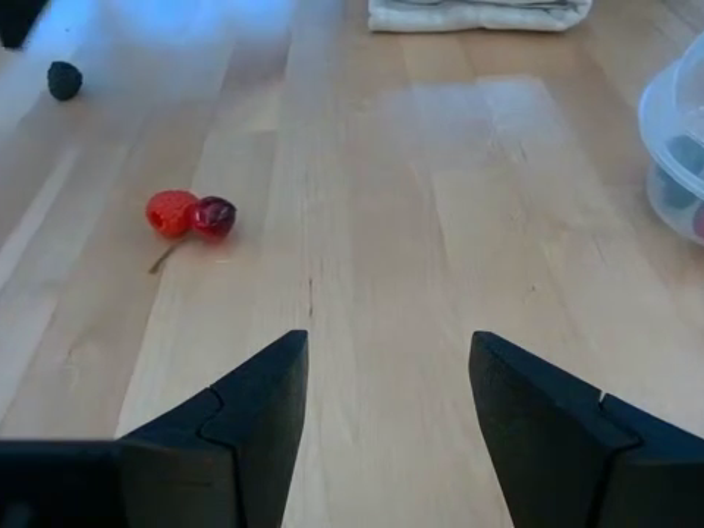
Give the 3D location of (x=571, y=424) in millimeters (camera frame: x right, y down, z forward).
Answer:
(30, 22, 66)

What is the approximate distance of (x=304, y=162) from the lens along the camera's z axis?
286 mm

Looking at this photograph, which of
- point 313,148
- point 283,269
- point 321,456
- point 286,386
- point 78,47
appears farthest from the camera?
point 78,47

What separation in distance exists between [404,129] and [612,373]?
0.188 metres

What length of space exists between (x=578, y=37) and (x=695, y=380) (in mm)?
308

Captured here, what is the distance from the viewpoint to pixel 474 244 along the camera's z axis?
23.7 cm

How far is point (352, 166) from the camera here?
0.282m

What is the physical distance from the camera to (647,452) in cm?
5.7

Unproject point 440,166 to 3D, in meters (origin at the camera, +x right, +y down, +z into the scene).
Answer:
(0.052, -0.057, 0.279)

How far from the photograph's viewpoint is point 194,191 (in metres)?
0.272

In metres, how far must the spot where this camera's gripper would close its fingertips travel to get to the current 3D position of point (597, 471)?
0.054

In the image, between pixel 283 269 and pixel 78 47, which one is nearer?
pixel 283 269

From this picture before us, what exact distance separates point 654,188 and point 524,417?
223mm

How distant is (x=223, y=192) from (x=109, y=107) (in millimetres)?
142

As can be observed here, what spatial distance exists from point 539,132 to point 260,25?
0.268 m

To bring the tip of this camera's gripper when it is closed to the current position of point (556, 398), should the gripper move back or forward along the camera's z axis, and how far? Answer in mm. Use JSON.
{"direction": "back", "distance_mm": 37}

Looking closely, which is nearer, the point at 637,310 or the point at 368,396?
the point at 368,396

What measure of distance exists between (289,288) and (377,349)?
0.053 m

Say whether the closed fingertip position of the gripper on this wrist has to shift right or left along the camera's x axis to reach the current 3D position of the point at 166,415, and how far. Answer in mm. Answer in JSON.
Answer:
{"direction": "left", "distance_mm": 36}

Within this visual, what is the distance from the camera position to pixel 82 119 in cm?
32.9

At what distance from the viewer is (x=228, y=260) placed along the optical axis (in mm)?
236

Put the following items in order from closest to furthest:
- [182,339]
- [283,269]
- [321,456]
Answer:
[321,456]
[182,339]
[283,269]

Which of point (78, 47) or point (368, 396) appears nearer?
point (368, 396)

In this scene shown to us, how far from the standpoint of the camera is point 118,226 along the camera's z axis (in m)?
0.255

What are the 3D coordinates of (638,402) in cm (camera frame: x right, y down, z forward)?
(10.9, 5.3, 17.9)

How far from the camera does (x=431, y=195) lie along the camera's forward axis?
262 mm

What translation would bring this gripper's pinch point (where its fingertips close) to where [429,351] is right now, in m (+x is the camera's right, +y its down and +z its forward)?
(0.023, 0.016, 0.088)
